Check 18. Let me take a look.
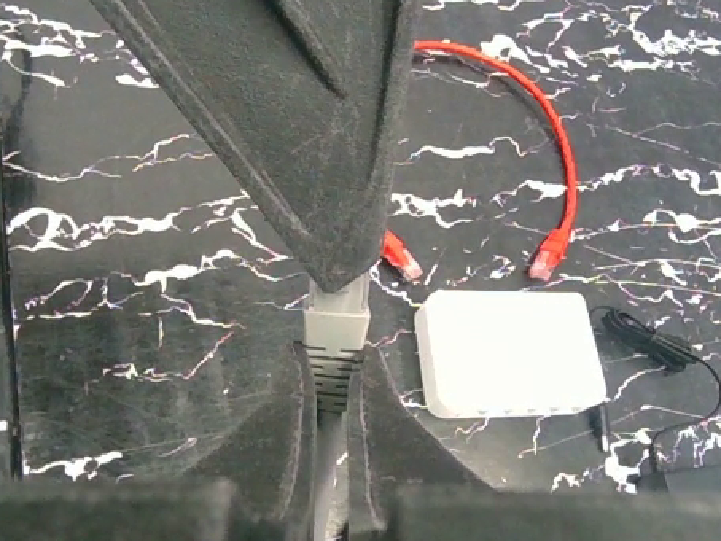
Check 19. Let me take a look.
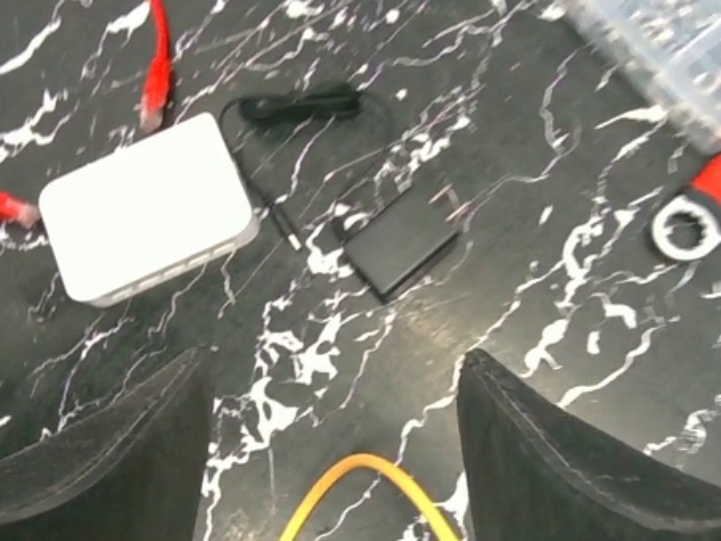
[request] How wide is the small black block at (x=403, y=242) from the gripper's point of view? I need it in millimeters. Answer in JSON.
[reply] {"estimate_mm": 50}
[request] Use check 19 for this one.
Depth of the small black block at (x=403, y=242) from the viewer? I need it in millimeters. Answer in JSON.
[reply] {"estimate_mm": 338}
